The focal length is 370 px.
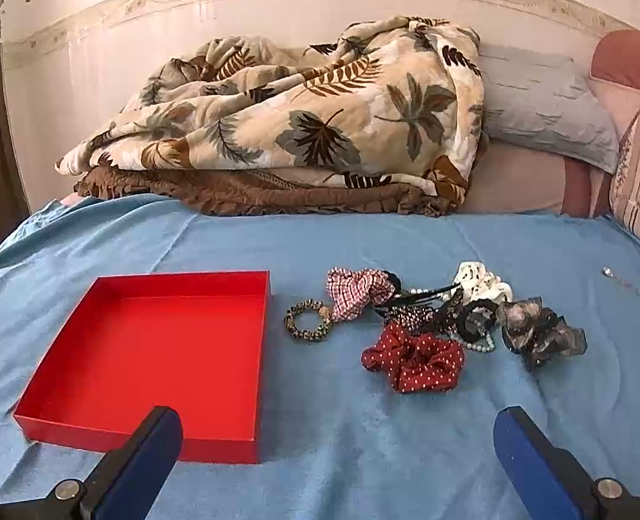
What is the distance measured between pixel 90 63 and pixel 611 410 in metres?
1.375

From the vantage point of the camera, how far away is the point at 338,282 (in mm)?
421

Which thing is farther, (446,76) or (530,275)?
(446,76)

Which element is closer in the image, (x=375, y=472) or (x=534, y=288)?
(x=375, y=472)

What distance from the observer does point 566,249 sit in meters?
0.550

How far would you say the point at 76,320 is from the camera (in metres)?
0.353

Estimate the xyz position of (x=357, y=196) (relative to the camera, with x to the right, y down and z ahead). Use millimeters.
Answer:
(67, -117, 663)

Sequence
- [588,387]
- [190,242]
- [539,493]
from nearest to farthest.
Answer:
1. [539,493]
2. [588,387]
3. [190,242]

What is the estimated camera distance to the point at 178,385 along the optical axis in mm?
313

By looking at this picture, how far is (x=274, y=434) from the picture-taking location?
0.274 metres

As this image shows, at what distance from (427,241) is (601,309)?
29.4 centimetres

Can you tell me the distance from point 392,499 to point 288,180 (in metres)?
0.553

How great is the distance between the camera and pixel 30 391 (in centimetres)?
24.9

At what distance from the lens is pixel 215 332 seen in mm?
381

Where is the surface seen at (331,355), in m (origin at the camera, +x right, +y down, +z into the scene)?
(0.012, 0.095, 0.358)

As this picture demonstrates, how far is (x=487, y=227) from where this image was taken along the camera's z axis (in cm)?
62.1

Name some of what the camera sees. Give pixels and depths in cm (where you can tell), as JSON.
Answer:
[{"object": "red-and-white checked scrunchie", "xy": [358, 290], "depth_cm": 38.2}, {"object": "small leopard-print hair tie", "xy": [308, 320]}, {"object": "shallow red tray", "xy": [151, 356], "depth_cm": 34.6}, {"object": "leaf-print blanket", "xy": [307, 122], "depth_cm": 60.1}, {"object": "red polka-dot scrunchie", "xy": [415, 362], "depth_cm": 32.0}, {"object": "blue bedspread", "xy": [343, 499], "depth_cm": 21.9}]

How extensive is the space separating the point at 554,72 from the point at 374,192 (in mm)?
562
